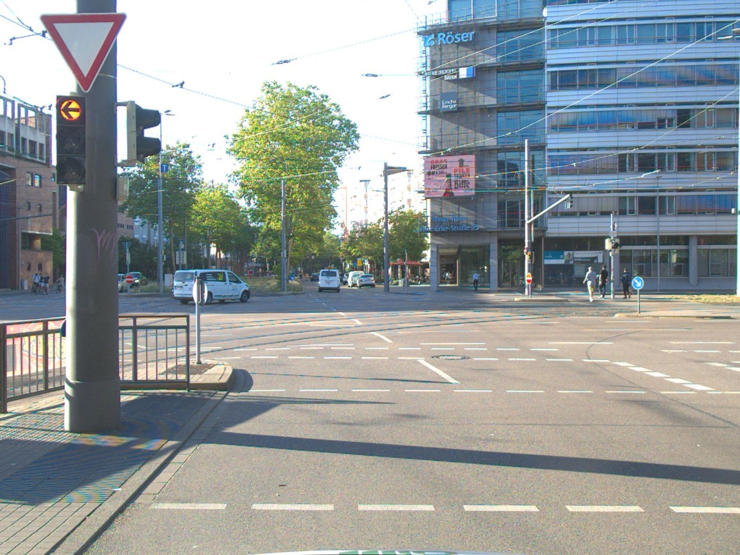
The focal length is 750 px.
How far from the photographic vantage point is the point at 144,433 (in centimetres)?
727

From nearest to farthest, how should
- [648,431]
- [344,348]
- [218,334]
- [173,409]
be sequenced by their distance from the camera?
[648,431]
[173,409]
[344,348]
[218,334]

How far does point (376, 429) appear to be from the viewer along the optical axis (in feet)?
25.3

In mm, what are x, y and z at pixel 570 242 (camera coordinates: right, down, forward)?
(16719, -2814, 62658)

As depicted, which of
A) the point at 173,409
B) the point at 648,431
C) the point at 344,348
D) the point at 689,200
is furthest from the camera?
the point at 689,200

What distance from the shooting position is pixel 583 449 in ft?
22.3

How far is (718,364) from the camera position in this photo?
529 inches

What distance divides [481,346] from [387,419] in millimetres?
8570

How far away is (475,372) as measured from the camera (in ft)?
39.6

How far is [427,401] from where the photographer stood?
9.21 metres

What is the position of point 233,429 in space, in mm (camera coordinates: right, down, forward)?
(-1369, 1454, 7494)

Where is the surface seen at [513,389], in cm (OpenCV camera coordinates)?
(196, 146, 1026)

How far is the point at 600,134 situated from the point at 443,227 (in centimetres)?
1436

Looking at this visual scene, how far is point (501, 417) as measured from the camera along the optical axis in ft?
27.0

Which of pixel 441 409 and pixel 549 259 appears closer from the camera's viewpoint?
pixel 441 409

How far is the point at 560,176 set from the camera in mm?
60554

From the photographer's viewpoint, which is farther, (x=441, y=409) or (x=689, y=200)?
(x=689, y=200)

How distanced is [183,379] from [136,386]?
24.7 inches

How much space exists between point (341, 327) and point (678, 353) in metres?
10.1

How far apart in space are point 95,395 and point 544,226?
56.7 metres

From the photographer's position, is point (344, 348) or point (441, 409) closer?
point (441, 409)

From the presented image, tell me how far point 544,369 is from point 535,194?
176ft

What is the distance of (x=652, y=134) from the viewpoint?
59.6m
